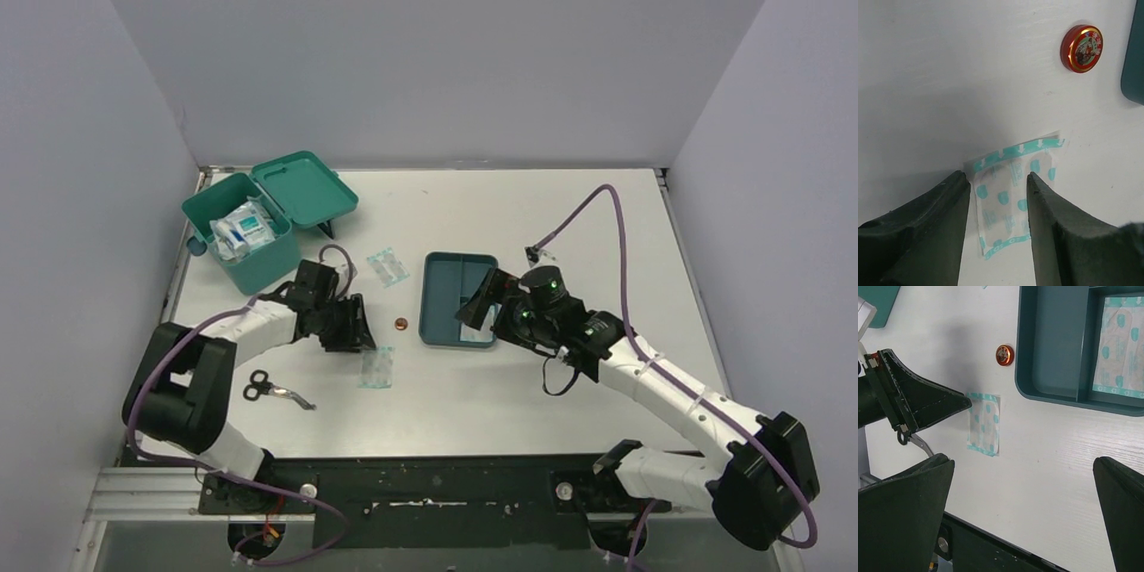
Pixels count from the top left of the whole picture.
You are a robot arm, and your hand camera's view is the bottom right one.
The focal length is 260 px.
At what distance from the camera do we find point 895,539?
8.9cm

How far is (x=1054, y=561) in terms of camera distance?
32.9 centimetres

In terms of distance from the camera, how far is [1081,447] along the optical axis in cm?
27.8

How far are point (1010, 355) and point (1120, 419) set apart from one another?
0.504 ft

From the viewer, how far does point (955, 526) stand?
46.5 centimetres

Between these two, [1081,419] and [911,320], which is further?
[911,320]

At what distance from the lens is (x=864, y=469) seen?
0.744 meters

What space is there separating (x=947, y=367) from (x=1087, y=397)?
9.47 inches

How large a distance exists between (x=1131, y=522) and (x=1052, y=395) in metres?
0.209

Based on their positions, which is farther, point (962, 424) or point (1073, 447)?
point (962, 424)

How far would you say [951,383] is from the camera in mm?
413

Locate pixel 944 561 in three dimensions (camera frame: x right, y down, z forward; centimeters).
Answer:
(-10.9, 26.0, 51.7)

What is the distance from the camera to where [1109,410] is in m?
0.225

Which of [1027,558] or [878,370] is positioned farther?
[1027,558]

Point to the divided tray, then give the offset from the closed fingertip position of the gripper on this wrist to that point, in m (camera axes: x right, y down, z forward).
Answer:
[1026, 387], offset (0.018, -0.066, 0.149)

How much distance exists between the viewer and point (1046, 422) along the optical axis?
11.96 inches

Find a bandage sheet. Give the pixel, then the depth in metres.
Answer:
(1131, 345), 0.225 metres

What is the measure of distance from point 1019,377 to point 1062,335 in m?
0.066

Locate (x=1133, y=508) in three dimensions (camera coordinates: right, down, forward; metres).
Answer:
(0.049, 0.030, 0.091)
